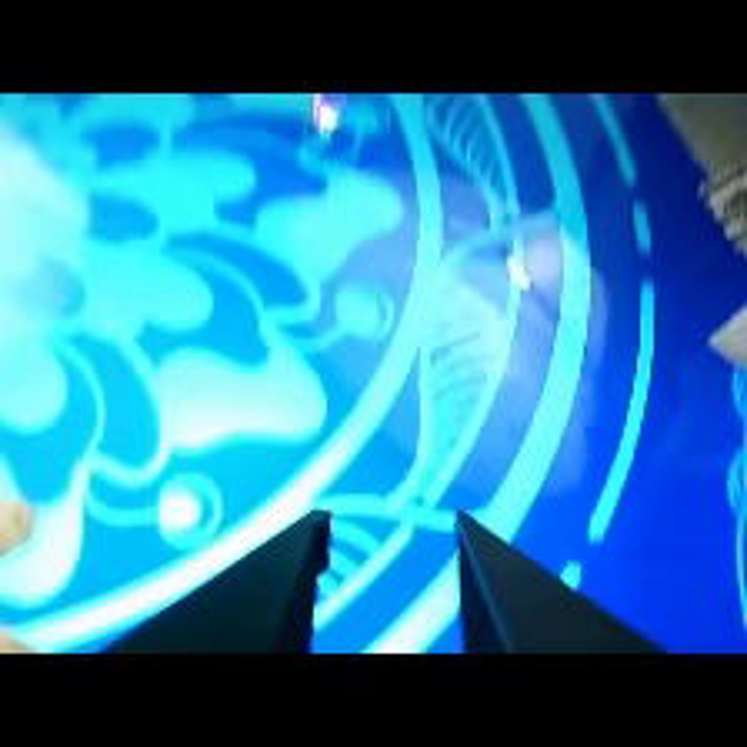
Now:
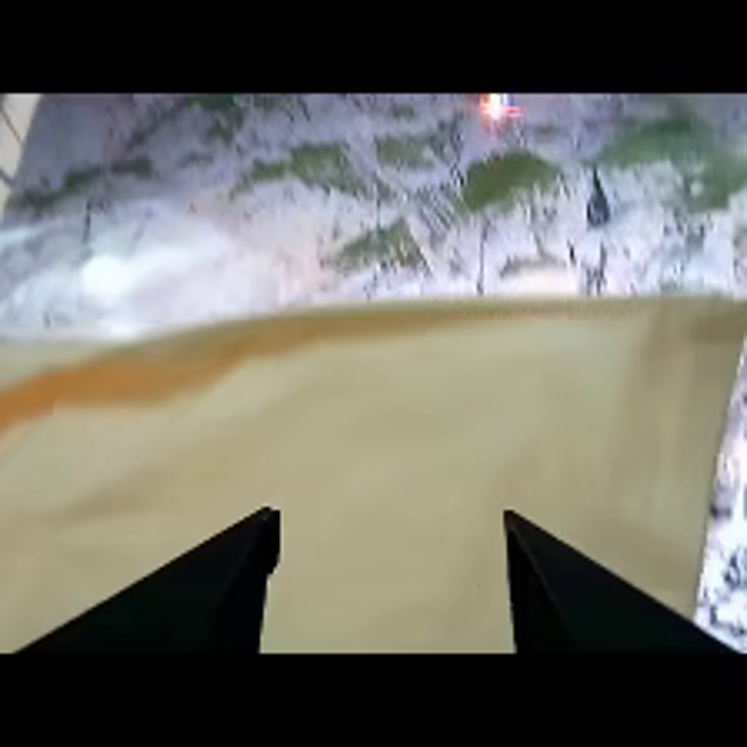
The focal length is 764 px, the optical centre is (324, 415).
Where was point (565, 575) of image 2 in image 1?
on the gripper
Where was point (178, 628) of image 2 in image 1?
on the gripper
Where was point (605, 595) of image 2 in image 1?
on the gripper
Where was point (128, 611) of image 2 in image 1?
on the gripper
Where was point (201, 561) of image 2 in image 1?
on the gripper
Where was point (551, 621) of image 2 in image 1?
on the gripper
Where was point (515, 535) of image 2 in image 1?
on the gripper
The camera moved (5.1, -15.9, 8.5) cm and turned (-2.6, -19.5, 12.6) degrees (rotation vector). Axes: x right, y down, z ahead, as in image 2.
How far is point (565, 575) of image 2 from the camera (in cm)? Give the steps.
Match in image 1: it moves with the camera, so can't triangulate
Depth: about 12.9 cm
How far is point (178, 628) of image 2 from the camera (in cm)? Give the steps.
Match in image 1: it moves with the camera, so can't triangulate
Depth: about 11.4 cm
